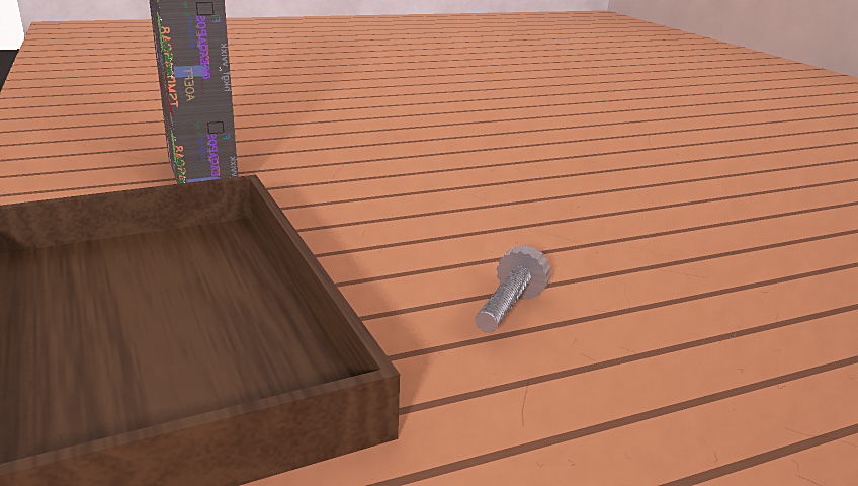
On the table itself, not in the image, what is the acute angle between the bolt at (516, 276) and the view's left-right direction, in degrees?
65 deg
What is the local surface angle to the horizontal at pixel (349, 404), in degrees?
90 deg
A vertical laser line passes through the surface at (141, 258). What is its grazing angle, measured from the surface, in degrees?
90 deg
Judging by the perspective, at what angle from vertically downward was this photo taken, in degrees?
64 deg
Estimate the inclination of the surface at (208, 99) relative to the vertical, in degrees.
0 deg
